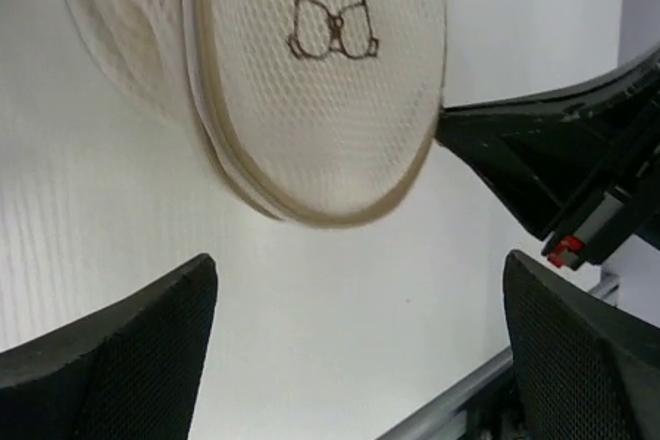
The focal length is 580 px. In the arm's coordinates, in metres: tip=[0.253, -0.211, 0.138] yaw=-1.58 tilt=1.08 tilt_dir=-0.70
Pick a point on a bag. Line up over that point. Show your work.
Bag: pixel (309, 27)
Where the gripper would land: (112, 211)
Offset right in the image ≈ 0.042 m
Offset up in the image ≈ 0.070 m
Image right, in the arm's axes = (cos(yaw), sin(yaw)) = (cos(-1.58), sin(-1.58)) = (-0.009, -1.000)
Image up, in the arm's axes = (-sin(yaw), cos(yaw)) = (1.000, -0.009)
Move = offset right · image right + offset up · image up = 0.042 · (-0.009, -1.000) + 0.070 · (1.000, -0.009) = (0.070, -0.043) m
Goal = tip + move = (0.253, -0.211) + (0.070, -0.043) = (0.323, -0.254) m
Distance to move = √(0.070² + (-0.043)²) = 0.082 m
Lined up before the move (within 0.02 m)? 0.082 ≥ 0.02, so no
